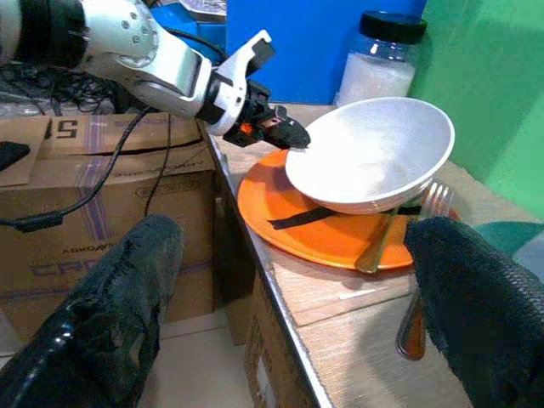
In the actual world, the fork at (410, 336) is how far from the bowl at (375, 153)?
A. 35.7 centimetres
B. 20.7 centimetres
B
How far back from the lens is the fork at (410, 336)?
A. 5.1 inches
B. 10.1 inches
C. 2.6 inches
B
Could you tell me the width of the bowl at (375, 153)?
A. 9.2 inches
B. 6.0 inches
B
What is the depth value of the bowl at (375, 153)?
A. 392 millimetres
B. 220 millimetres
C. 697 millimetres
A
